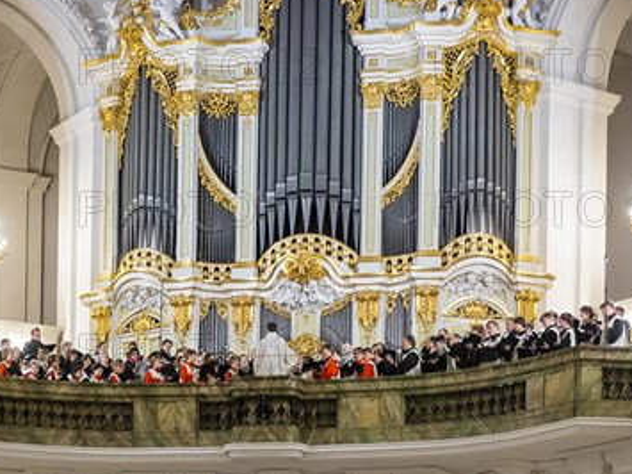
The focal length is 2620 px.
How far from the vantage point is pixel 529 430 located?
27.7 meters

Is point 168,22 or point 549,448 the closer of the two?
point 549,448

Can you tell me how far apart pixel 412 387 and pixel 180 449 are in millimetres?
2826

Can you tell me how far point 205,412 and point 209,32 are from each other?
5688mm

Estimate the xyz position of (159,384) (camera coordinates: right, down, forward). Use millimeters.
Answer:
(-1776, 1665, 29609)

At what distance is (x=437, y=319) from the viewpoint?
31.4 m

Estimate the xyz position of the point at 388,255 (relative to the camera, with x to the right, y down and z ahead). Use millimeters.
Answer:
(887, 227, 31811)

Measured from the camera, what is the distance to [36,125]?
36.8m

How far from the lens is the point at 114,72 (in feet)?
109

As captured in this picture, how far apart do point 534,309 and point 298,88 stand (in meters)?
4.06

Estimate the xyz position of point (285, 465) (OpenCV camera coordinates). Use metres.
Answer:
(-0.35, 2.61, 29.87)

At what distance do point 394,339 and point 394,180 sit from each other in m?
1.94

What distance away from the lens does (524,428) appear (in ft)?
91.2

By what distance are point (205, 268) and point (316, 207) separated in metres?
1.59

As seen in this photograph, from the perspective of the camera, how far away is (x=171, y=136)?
32.8 metres

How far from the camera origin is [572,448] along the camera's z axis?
27759mm

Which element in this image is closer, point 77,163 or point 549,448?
point 549,448

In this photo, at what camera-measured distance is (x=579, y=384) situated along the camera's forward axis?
1067 inches

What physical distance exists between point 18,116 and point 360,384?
954cm

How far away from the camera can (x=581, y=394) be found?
27077mm
